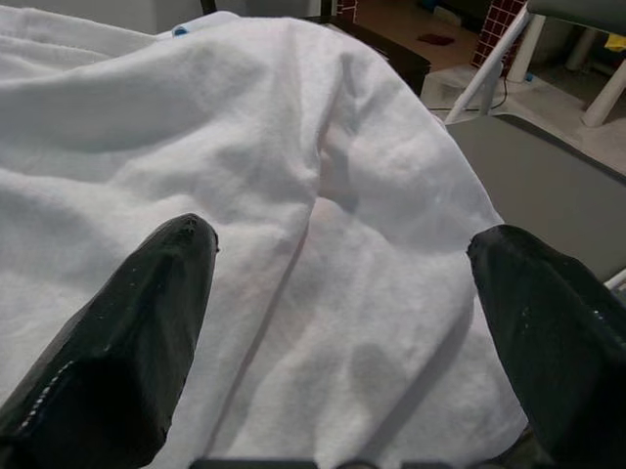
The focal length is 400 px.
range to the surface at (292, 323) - 6 inches
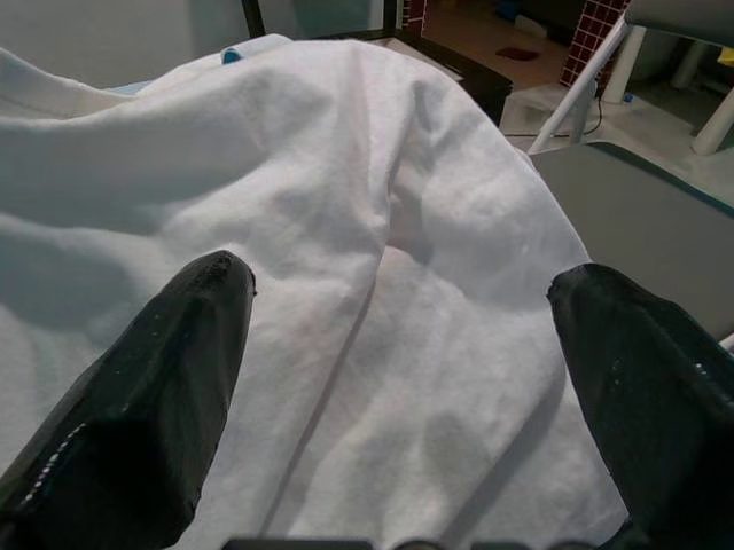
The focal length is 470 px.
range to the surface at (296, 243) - 6 inches
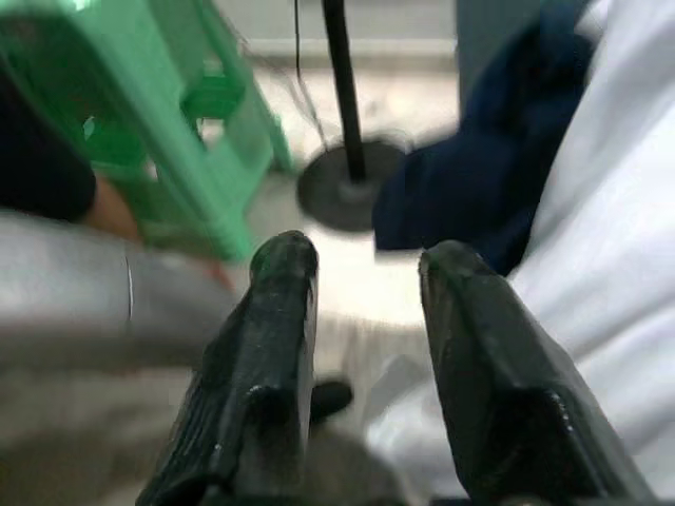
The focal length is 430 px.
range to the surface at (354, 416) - 30 inches
